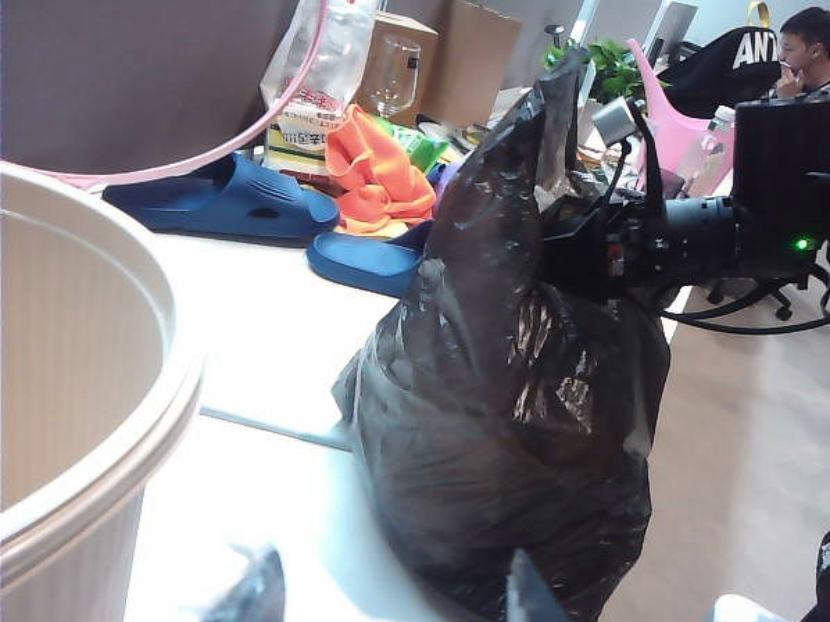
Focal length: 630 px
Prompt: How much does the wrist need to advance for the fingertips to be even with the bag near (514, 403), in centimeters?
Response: Roughly 23.1 cm ahead of the tips.

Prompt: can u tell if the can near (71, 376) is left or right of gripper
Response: From what I can see, left.

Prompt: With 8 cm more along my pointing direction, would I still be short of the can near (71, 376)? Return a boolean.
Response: True

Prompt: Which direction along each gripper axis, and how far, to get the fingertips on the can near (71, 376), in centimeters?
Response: The hand-frame displacement from the fingertips to the can near (71, 376) is 18.6 cm left, 9.9 cm down and 19.9 cm forward.

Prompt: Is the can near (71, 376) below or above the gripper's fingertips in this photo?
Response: The can near (71, 376) appears above the gripper's fingertips in the photo.

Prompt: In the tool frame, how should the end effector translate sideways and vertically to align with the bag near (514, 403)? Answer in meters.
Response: The sideways and vertical offset from the gripper's axis to the bag near (514, 403) is 0.041 m right and 0.138 m down.

